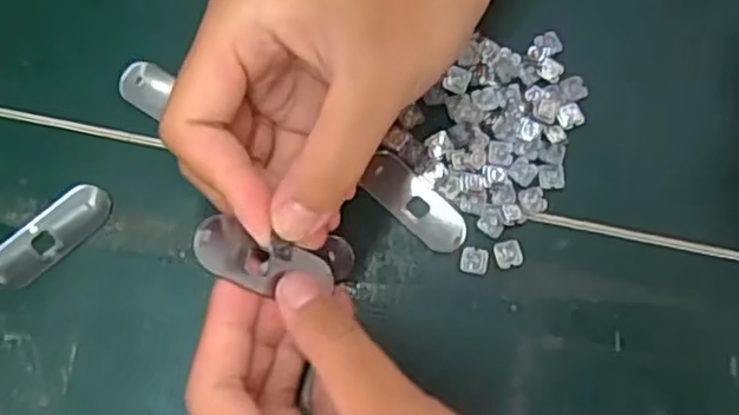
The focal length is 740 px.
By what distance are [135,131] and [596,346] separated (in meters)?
0.199

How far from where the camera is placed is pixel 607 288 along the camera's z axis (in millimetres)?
288

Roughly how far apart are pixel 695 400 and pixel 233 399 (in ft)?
0.573

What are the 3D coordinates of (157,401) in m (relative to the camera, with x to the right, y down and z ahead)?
(-0.077, 0.070, 0.273)

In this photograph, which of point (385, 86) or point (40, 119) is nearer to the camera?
point (385, 86)

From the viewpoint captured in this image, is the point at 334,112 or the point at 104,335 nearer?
the point at 334,112

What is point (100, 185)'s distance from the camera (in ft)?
0.955

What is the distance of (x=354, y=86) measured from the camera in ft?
0.695

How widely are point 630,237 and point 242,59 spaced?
17.0 centimetres

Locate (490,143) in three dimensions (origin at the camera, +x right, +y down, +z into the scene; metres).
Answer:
(0.049, -0.026, 0.298)

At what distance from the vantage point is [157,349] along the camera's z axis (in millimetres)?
278

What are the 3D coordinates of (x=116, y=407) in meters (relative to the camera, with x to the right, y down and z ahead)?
(-0.091, 0.072, 0.272)

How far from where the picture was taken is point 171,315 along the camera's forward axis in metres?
0.281

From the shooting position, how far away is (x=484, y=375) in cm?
28.0

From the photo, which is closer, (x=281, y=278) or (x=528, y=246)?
(x=281, y=278)

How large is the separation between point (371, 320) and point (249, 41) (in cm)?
12.0

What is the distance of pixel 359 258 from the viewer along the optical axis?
0.287 m

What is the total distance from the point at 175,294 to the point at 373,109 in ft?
0.392

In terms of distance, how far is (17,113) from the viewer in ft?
0.984

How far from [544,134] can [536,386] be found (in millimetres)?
98

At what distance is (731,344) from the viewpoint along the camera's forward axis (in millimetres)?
284
